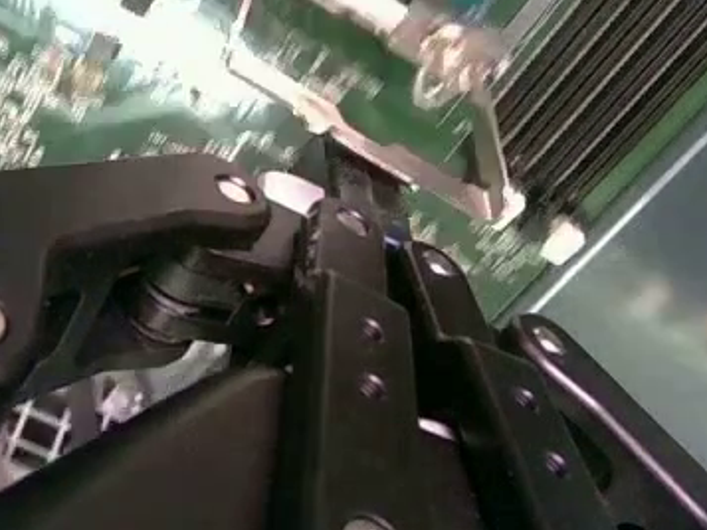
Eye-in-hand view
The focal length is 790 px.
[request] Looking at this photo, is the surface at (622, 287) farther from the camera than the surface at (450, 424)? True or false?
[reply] true
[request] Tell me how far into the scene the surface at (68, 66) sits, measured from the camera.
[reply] about 8 in
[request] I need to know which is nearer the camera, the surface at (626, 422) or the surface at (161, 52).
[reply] the surface at (626, 422)
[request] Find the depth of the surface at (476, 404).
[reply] about 4 in
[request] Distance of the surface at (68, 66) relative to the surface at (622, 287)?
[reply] about 6 in
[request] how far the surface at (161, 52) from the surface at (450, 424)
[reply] about 5 in
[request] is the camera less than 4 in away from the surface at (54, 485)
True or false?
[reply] true
